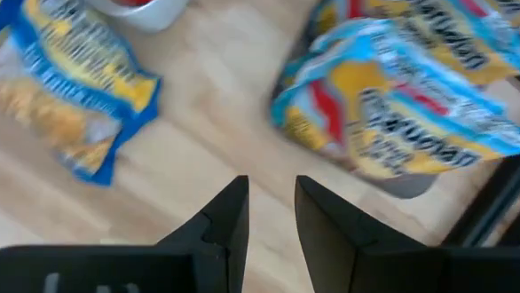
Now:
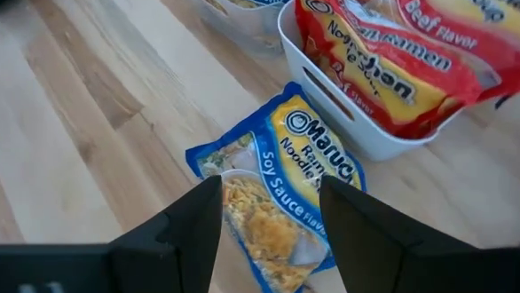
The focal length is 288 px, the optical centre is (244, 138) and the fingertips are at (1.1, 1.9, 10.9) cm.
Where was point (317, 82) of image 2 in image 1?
out of view
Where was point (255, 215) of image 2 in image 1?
[39, 111]
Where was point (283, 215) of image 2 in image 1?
[65, 104]
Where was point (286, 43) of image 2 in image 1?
out of view
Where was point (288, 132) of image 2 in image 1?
[47, 18]
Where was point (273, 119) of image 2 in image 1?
[27, 7]
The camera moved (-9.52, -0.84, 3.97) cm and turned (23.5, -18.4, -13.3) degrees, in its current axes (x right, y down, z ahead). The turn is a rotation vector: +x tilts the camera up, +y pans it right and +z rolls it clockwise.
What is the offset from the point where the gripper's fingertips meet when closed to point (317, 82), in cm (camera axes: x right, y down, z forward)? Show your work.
Match in image 1: out of view, so can't triangulate
Estimated depth ≈ 22.4 cm
Right of the camera = (x − centre x) × depth / focal length = (317 − 244) × 22.4 / 288 = 5.7 cm
Down from the camera = (y − centre y) × depth / focal length = (82 − 138) × 22.4 / 288 = -4.4 cm
Offset = (right, down, depth) − fingertips = (5.7, -4.4, 22.4) − (1.1, 1.9, 10.9) = (4.6, -6.3, 11.5) cm
Is that point where the fingertips would close? no
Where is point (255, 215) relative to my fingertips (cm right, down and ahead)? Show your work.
Match in image 1: (39, 111)
Lens distortion: small
Corrected for the turn = (39, 111) rotated by (-23.5, 18.4, 13.3) degrees = (151, 196)
Parallax in x = 151 − 255 = -104 px
Pixels from centre = 151 − 244 = -93 px
Depth = (focal length × move right − pixels from centre × move ahead) / parallax = (288 × (-9.52) − (-93) × 3.97) / (-104) = (-2741.76 − (-369.21)) / (-104) = -2372.55 / (-104) = 22.8 cm
Right of the camera = (x − centre x) × depth / focal length = (255 − 244) × 22.8 / 288 = 0.9 cm
Down from the camera = (y − centre y) × depth / focal length = (215 − 138) × 22.8 / 288 = 6.1 cm
Offset = (right, down, depth) − fingertips = (0.9, 6.1, 22.8) − (1.1, 1.9, 10.9) = (-0.2, 4.2, 11.9) cm
Is that point where the fingertips would close? no
